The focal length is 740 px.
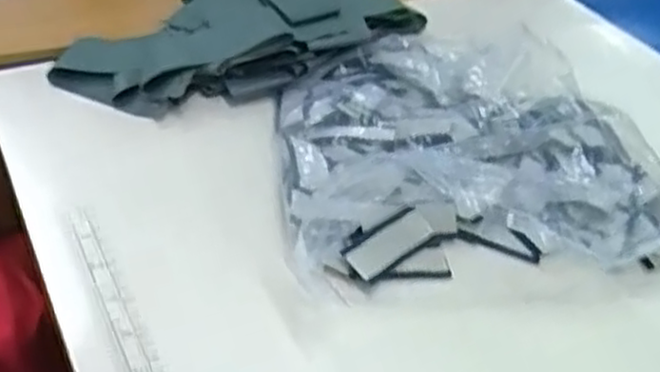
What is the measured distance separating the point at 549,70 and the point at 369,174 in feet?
0.600

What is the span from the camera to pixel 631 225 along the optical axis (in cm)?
43.8

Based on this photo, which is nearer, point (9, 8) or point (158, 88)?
point (158, 88)

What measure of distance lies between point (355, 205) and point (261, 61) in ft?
0.535

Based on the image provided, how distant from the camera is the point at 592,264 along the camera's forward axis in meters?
0.433

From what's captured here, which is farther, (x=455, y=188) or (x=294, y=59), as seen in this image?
(x=294, y=59)

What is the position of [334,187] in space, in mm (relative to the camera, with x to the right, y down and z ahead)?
(2, 1, 434)

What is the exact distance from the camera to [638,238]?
435 millimetres

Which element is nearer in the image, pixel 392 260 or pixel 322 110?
pixel 392 260

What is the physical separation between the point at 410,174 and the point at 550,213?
86 mm

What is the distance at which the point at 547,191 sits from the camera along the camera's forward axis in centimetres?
45.1

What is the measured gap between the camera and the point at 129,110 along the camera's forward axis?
0.514 metres

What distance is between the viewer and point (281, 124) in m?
0.498

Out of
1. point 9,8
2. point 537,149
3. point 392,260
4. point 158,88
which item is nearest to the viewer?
point 392,260

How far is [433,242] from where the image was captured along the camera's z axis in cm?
43.3

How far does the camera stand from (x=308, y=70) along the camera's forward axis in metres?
0.547

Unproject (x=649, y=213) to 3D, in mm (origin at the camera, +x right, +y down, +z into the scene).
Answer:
(188, 16, 443)

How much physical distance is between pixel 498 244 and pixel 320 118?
145 millimetres

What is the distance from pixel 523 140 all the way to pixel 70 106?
30.9 centimetres

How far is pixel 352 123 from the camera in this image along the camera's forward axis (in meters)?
0.497

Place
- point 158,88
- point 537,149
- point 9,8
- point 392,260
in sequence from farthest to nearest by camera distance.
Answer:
point 9,8 > point 158,88 > point 537,149 > point 392,260

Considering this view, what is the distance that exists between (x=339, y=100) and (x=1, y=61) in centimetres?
25.8

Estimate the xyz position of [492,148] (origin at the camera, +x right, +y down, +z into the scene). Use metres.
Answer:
(0.101, -0.023, 0.465)
